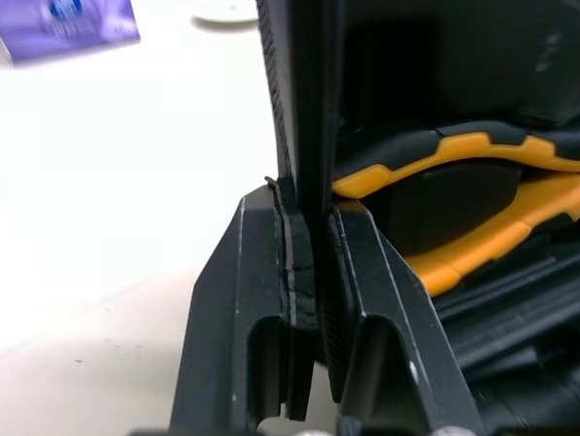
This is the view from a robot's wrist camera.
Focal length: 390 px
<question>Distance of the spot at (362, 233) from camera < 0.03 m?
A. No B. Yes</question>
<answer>A</answer>
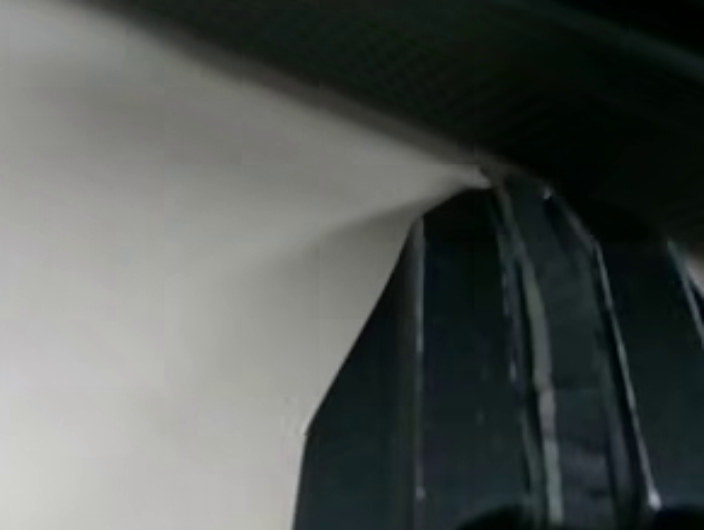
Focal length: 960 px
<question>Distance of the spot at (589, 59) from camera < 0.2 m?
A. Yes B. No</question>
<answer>A</answer>
